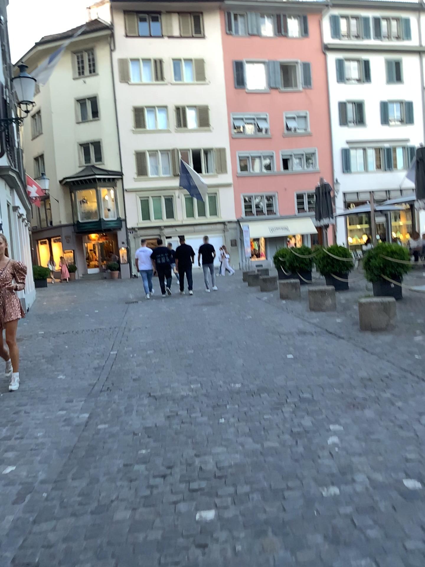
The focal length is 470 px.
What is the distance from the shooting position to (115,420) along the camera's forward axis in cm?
372

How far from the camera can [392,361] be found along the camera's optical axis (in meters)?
4.73

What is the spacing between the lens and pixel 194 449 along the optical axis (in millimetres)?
3020

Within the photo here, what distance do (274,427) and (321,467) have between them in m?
0.65

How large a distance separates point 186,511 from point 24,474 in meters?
1.21

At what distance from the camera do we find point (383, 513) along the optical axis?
216 cm

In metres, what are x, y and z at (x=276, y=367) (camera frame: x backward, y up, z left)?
(-4.79, -0.92, -0.66)

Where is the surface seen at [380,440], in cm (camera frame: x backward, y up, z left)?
(-293, -101, -105)

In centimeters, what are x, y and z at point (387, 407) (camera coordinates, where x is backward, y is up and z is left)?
(-348, -96, -130)

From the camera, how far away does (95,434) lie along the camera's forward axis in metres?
3.49

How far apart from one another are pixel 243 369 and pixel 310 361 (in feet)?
2.40

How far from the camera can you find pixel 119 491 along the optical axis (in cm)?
260

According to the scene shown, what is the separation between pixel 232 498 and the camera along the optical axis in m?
2.40

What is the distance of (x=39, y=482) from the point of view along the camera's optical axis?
111 inches

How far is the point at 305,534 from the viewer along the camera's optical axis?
6.75 feet
